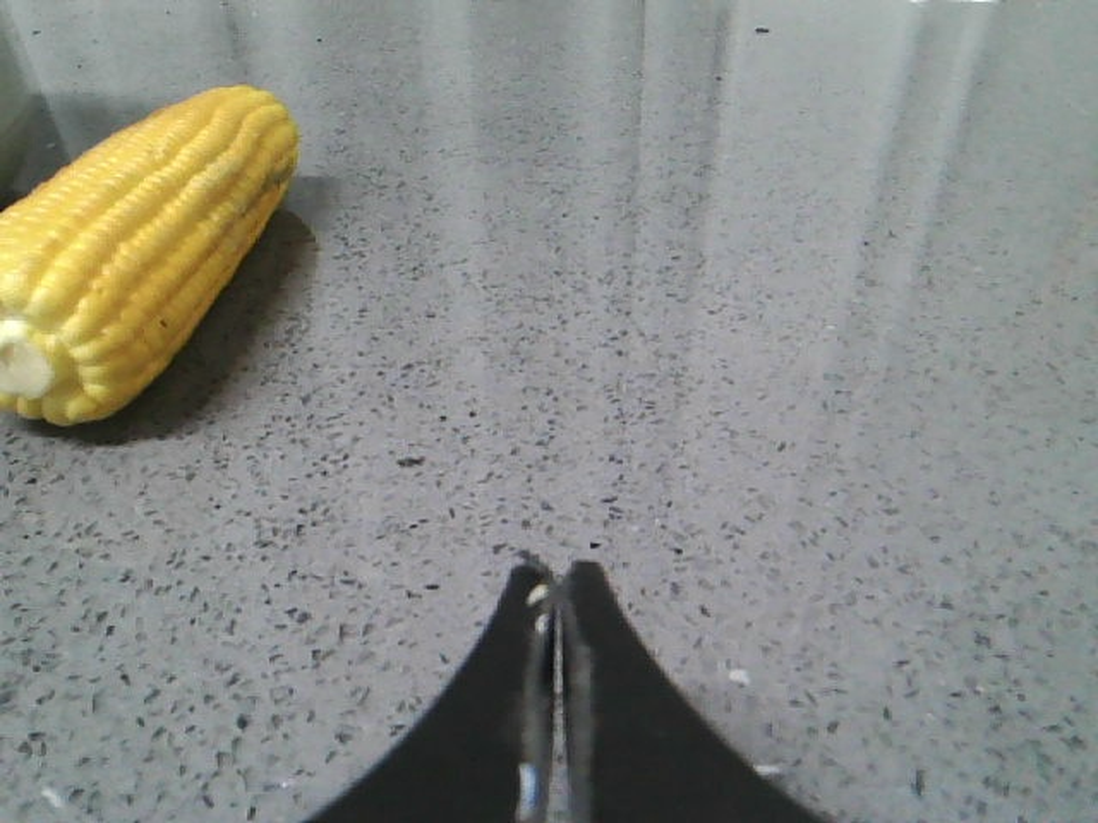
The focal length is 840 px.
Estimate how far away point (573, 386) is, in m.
0.224
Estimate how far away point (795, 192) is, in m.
0.329
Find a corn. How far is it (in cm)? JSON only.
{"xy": [124, 247], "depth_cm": 19.8}
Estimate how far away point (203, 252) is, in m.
0.221
